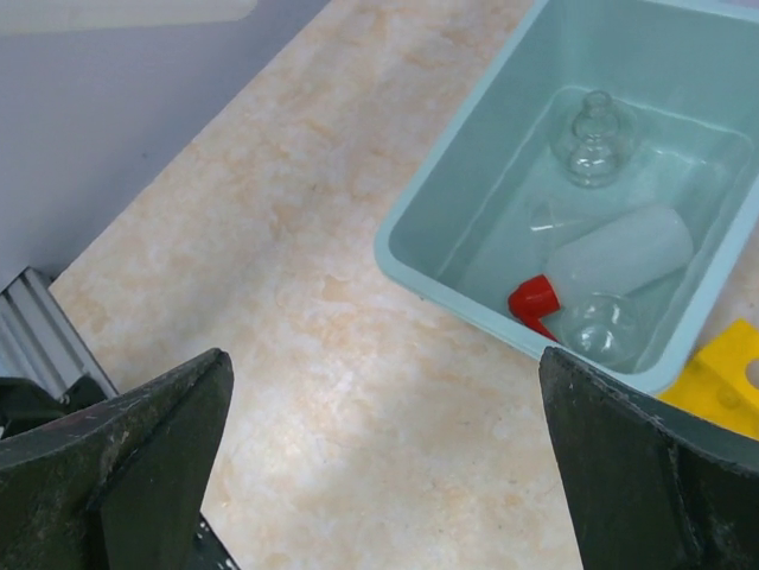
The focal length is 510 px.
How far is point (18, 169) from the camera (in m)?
0.602
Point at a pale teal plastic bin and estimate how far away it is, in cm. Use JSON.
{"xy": [719, 70], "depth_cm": 39.3}
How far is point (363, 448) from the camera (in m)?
0.463
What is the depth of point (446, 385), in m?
0.463
